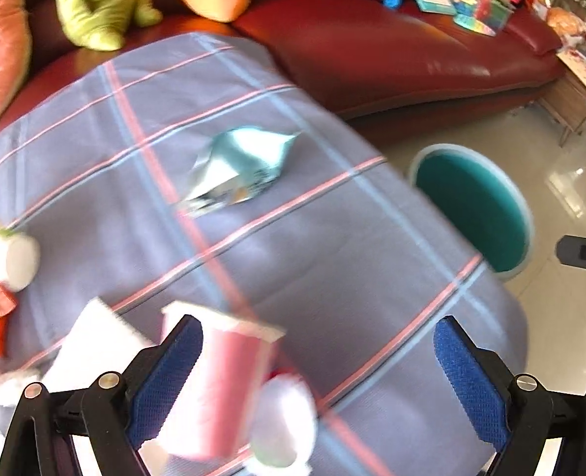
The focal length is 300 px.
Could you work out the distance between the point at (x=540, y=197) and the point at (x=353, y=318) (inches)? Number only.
53.7
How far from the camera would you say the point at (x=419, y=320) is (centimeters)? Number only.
22.9
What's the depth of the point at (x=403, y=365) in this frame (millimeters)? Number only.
210
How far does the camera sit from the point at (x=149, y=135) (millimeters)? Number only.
306
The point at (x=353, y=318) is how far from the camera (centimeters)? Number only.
22.7
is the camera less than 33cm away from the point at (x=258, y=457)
yes
